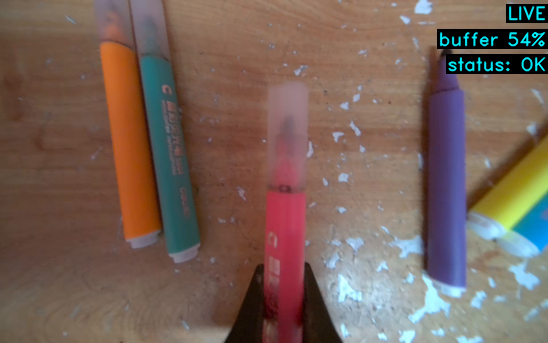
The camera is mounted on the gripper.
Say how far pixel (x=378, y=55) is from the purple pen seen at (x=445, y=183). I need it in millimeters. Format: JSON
{"value_mm": 77}
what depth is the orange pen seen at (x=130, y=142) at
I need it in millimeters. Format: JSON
{"value_mm": 96}
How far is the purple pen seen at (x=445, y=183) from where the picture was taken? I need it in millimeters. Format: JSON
{"value_mm": 100}
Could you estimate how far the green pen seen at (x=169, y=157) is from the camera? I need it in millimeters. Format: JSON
{"value_mm": 98}
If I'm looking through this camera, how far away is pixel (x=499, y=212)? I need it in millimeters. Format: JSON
{"value_mm": 98}
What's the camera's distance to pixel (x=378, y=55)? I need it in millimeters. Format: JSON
{"value_mm": 114}
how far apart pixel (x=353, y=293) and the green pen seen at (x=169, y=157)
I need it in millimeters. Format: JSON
{"value_mm": 121}
